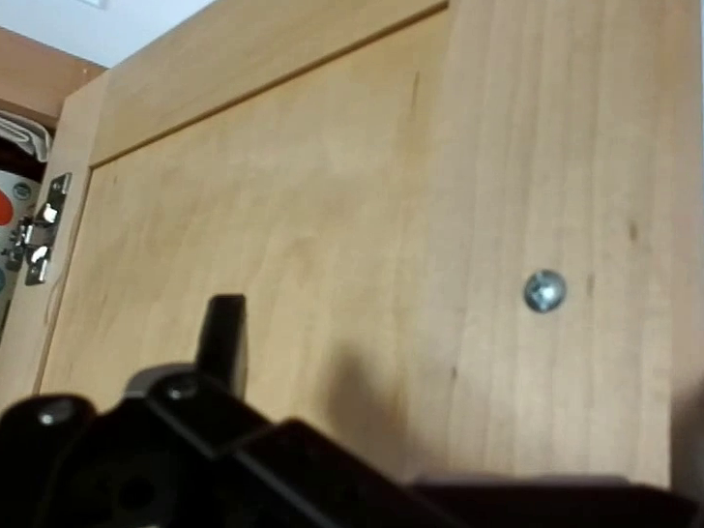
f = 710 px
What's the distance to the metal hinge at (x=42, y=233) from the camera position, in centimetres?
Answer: 35.8 cm
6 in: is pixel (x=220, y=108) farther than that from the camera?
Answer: yep
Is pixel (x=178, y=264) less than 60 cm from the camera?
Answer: yep
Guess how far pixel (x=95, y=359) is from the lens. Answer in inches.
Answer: 11.2 in
